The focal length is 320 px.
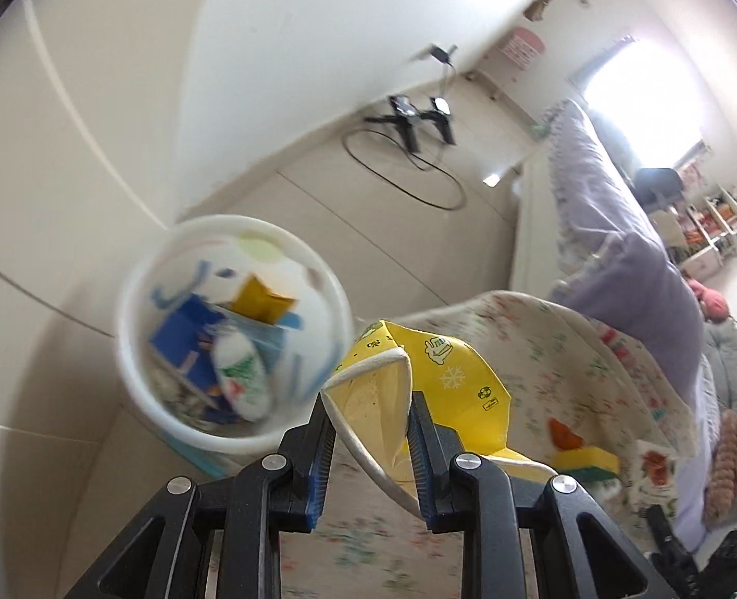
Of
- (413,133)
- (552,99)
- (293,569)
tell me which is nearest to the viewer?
(293,569)

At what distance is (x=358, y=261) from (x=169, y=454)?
527 millimetres

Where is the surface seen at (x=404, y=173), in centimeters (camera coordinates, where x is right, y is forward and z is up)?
(11.0, 92.7, 39.0)

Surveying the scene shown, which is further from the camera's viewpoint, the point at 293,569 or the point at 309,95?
the point at 309,95

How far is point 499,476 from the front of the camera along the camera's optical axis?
0.065m

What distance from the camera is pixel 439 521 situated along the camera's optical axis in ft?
0.199

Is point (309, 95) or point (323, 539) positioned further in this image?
point (309, 95)

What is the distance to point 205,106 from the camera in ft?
1.050

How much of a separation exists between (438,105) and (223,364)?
1228 mm

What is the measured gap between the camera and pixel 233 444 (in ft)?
0.576

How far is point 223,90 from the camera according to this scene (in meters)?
0.326

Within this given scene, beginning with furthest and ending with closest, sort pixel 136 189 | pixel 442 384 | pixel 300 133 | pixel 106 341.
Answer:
1. pixel 300 133
2. pixel 106 341
3. pixel 136 189
4. pixel 442 384

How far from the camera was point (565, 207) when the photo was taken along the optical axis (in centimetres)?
64.3

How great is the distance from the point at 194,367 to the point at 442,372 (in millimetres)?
224

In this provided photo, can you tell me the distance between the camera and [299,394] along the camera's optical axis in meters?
0.256

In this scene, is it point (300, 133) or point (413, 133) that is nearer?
point (300, 133)

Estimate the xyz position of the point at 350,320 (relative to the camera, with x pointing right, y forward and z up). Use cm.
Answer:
(-1.5, 26.1, -1.7)

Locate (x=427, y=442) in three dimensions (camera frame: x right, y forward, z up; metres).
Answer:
(0.017, 0.084, -0.041)

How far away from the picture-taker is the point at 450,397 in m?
0.129

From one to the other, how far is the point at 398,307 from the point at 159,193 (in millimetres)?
538

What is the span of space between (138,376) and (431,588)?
0.267 meters

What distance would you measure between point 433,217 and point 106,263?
0.826m

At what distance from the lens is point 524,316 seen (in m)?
0.331
